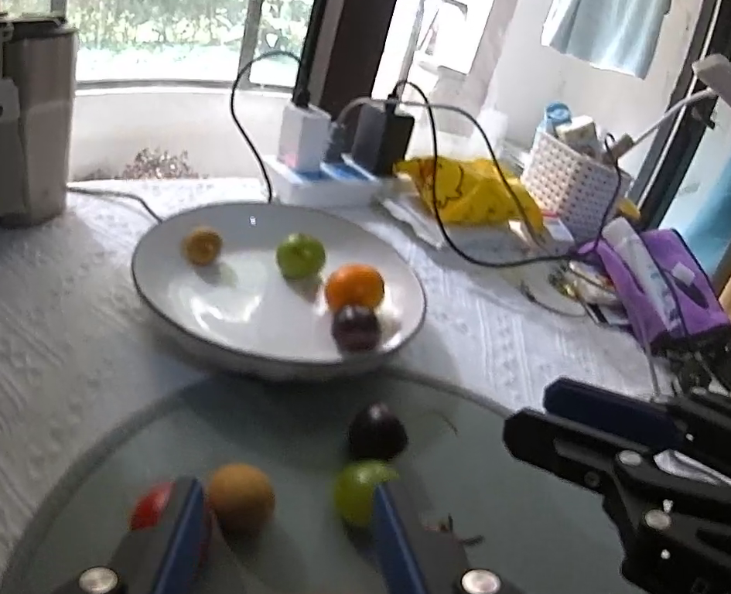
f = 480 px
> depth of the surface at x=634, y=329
Roughly 40.9 centimeters
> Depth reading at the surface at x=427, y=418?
Roughly 25.1 centimeters
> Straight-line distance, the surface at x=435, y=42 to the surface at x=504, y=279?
Roughly 206.3 centimeters
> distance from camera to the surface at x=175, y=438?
Roughly 19.3 centimeters
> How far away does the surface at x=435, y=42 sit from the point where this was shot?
Roughly 205.7 centimeters
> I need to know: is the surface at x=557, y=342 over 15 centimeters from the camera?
Yes
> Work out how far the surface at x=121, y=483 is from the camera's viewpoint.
Roughly 16.5 centimeters
